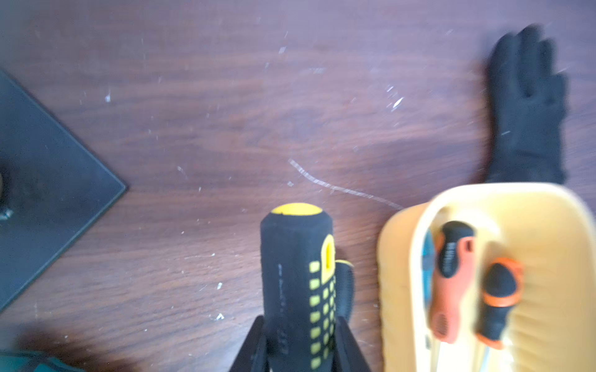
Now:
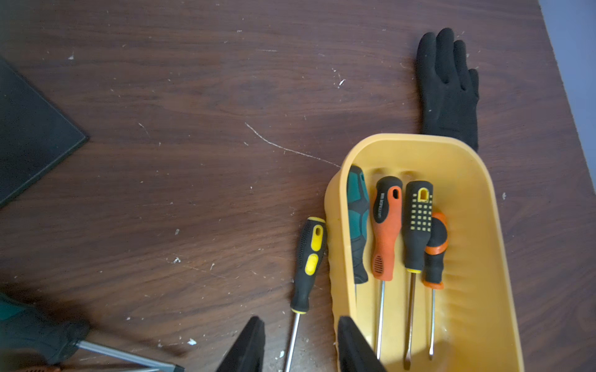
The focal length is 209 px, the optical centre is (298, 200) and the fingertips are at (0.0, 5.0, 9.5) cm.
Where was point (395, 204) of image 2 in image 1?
[467, 259]
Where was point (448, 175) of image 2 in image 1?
[532, 220]
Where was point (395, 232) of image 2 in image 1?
[464, 290]
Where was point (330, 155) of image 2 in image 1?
[383, 191]
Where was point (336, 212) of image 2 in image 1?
[400, 276]
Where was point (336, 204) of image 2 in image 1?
[402, 268]
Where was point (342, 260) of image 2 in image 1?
[409, 330]
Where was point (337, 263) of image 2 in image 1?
[400, 331]
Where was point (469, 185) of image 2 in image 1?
[561, 231]
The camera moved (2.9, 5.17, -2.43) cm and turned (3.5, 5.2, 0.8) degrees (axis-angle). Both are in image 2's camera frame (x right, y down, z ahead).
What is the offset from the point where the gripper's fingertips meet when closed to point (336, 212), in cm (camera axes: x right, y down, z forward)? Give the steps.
Same point in image 1: (400, 276)
Lens distortion: small
Without the rotation = (400, 276) rotated by (-3.5, -5.2, -0.8) degrees = (381, 286)
Disparity in y = 286 − 212 = 74 px
Pixels from centre = 286 − 200 = 86 px
Depth = (focal length × move down − pixels from centre × move ahead) / disparity = (209 × 5.17 − 86 × (-2.43)) / 74 = (1080.53 − (-208.98)) / 74 = 1289.51 / 74 = 17.4 cm
Right of the camera = (x − centre x) × depth / focal length = (336 − 298) × 17.4 / 209 = 3.2 cm
Down from the camera = (y − centre y) × depth / focal length = (212 − 200) × 17.4 / 209 = 1.0 cm
From the fingertips = (right, down, depth) − fingertips = (3.2, 1.0, 17.4) − (0.0, 5.0, 9.5) = (3.2, -4.0, 7.9) cm
Is that point where the fingertips would close? no
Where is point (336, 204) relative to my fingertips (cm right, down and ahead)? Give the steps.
Same point in image 1: (402, 268)
Lens distortion: small
Without the rotation = (402, 268) rotated by (-3.5, -5.2, -0.8) degrees = (382, 278)
Disparity in y = 278 − 204 = 74 px
Pixels from centre = 278 − 200 = 78 px
Depth = (focal length × move down − pixels from centre × move ahead) / disparity = (209 × 5.17 − 78 × (-2.43)) / 74 = (1080.53 − (-189.54)) / 74 = 1270.07 / 74 = 17.2 cm
Right of the camera = (x − centre x) × depth / focal length = (336 − 298) × 17.2 / 209 = 3.1 cm
Down from the camera = (y − centre y) × depth / focal length = (204 − 200) × 17.2 / 209 = 0.3 cm
From the fingertips = (right, down, depth) − fingertips = (3.1, 0.3, 17.2) − (0.0, 5.0, 9.5) = (3.1, -4.7, 7.7) cm
Is that point where the fingertips would close? no
